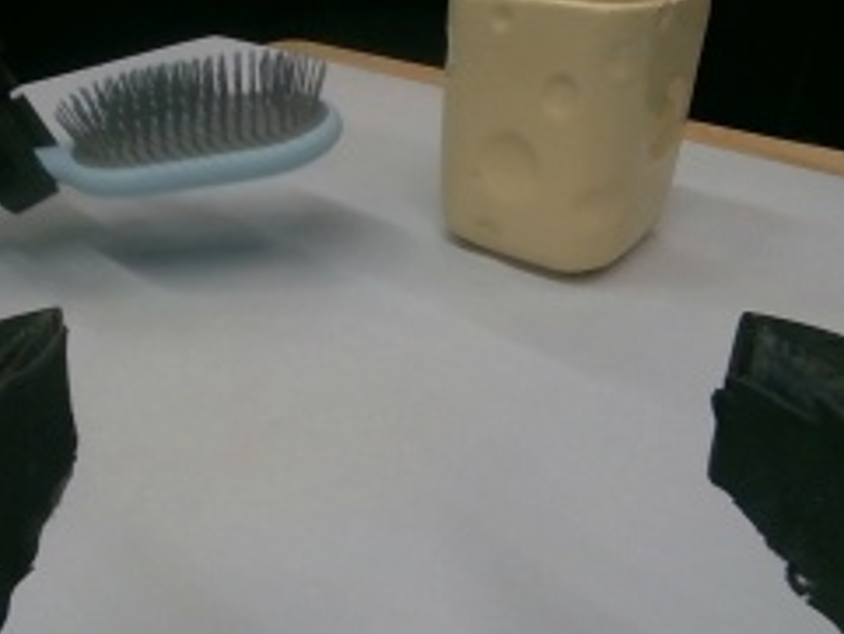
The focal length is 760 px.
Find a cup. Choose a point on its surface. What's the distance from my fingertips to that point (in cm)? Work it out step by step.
Where the fingertips would meet: pixel (374, 352), depth ≈ 11.2 cm
Cup: pixel (576, 36), depth ≈ 26.8 cm
Forward = object depth − fingertip depth = 26.8 − 11.2 = 15.6 cm
Right of the fingertips ≈ 8.4 cm
Down from the fingertips ≈ -10.2 cm
Distance = √(forward² + right² + down²) = √(15.6² + 8.4² + (-10.2)²) = 20.4 cm
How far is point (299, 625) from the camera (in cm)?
18.8
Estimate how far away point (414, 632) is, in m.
0.18
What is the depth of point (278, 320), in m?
0.30
